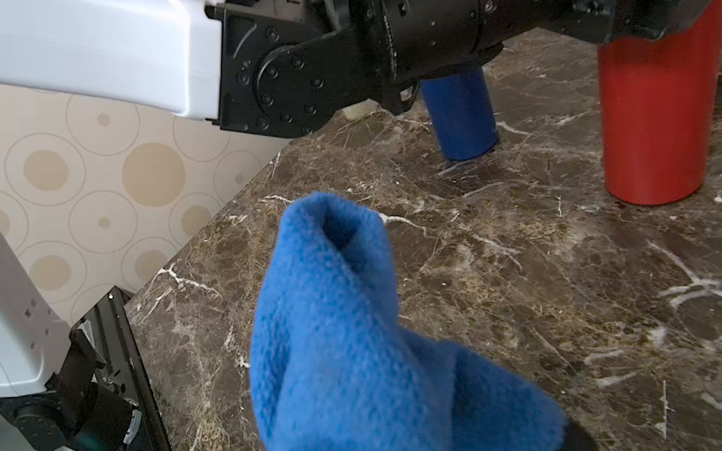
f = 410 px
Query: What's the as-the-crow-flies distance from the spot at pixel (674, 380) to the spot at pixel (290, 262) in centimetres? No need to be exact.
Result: About 30 centimetres apart.
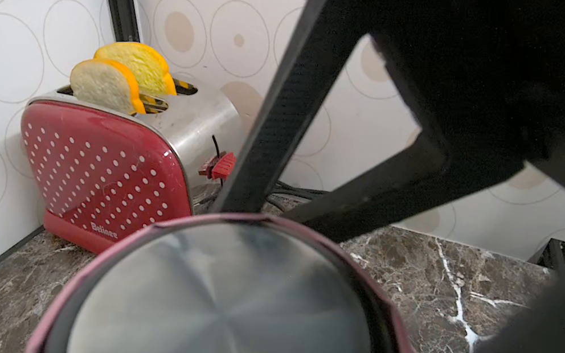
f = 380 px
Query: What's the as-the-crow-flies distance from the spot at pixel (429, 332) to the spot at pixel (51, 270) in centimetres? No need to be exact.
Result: About 49 centimetres apart.
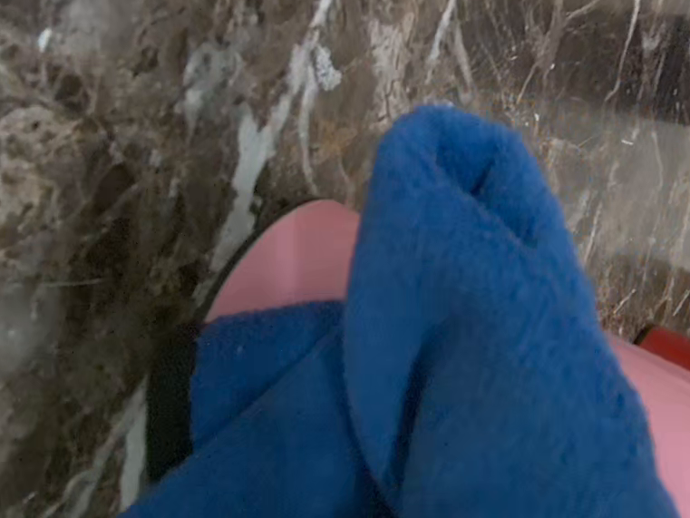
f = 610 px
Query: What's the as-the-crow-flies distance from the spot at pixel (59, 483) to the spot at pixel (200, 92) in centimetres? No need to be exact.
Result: About 9 centimetres apart.
